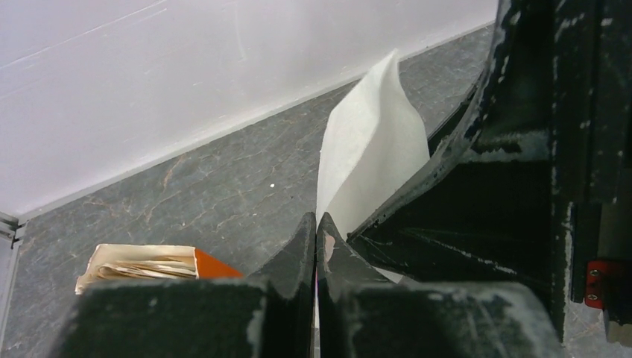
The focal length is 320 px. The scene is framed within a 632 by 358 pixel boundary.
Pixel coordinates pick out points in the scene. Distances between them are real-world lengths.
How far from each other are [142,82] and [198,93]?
8.6 centimetres

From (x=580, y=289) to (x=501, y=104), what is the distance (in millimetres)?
62

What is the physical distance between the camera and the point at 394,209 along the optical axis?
11.6 centimetres

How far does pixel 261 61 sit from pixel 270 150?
0.500 ft

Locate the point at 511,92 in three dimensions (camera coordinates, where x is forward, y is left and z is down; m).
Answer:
(0.069, -0.041, -0.019)

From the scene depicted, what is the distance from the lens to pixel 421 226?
113mm

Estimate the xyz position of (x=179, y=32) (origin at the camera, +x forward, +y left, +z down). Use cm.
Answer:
(47.4, 20.9, -21.9)

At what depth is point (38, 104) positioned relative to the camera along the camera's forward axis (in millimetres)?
485

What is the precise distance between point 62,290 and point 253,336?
0.646 m

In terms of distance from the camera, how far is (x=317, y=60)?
23.01 inches

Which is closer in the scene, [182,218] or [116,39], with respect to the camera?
[116,39]

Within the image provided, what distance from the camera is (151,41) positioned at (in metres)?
0.471

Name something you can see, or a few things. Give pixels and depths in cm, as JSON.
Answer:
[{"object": "coffee filter", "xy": [370, 145], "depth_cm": 14.8}]

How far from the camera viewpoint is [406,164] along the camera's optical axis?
0.149m

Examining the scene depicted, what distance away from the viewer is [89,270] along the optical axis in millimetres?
363

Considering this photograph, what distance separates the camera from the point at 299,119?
59.0 centimetres

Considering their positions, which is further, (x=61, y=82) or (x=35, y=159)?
(x=35, y=159)

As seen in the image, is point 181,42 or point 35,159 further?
point 35,159
